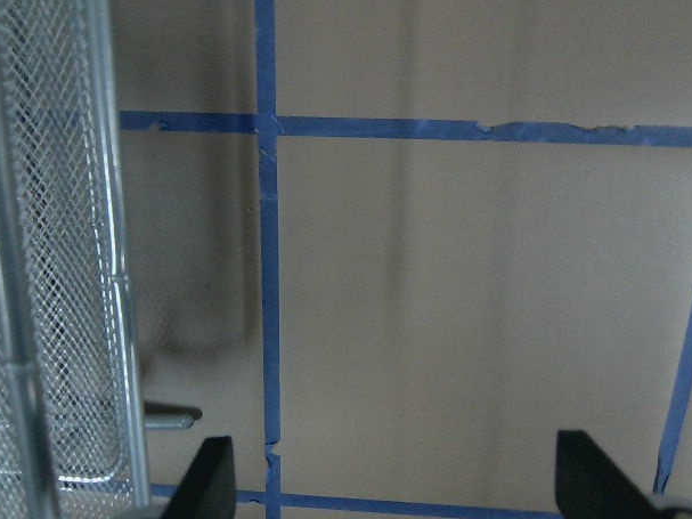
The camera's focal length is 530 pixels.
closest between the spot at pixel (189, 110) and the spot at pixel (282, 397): The spot at pixel (189, 110)
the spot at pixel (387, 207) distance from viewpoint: 28.6 centimetres
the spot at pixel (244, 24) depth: 26.6 centimetres
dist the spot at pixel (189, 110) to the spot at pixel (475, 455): 26.1 centimetres
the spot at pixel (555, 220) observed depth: 28.1 centimetres
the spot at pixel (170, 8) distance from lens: 26.7 centimetres
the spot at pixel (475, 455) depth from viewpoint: 32.6 centimetres
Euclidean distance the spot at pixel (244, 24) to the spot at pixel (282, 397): 21.2 centimetres
